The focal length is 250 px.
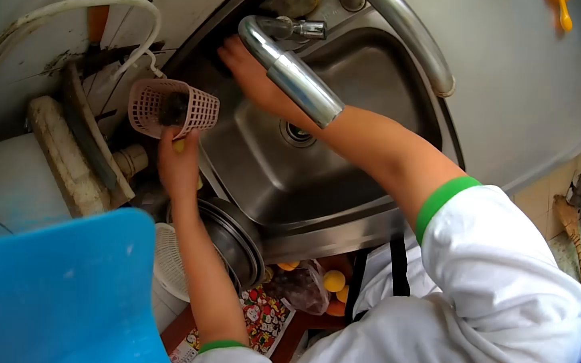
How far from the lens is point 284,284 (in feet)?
2.534

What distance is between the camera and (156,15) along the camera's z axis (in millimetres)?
199

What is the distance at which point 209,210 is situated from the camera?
49.2 centimetres

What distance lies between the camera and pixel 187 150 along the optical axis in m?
0.363

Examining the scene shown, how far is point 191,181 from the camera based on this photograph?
34.8 cm

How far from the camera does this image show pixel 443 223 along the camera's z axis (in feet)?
0.538

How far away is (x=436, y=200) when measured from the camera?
17.8 centimetres

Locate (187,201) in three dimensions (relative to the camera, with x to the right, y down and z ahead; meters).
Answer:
(-0.149, 0.032, 0.338)

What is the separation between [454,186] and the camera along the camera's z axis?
0.567 ft

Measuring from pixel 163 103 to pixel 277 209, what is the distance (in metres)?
0.367

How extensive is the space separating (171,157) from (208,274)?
7.35 inches

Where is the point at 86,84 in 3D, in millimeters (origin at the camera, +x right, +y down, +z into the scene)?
(-344, -153, 283)

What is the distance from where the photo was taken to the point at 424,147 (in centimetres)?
21.9

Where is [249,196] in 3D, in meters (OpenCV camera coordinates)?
(-0.107, 0.041, 0.640)
